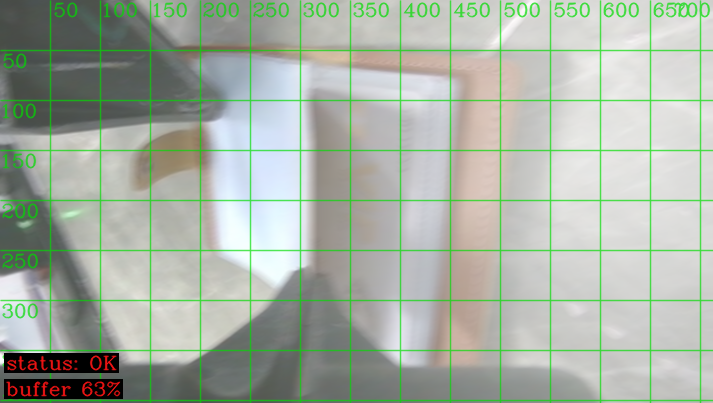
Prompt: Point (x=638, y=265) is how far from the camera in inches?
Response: approx. 4.9in

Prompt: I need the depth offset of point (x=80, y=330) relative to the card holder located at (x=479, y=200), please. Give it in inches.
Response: approx. 12.4in

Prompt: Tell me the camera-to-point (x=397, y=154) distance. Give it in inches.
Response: approx. 5.8in

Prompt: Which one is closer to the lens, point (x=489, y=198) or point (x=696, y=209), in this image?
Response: point (x=696, y=209)

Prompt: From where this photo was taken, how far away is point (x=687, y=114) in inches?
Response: approx. 4.4in

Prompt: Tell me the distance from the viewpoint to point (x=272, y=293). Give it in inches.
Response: approx. 9.2in

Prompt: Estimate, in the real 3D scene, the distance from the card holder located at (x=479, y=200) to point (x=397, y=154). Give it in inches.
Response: approx. 1.1in

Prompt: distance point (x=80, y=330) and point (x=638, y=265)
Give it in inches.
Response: approx. 19.2in

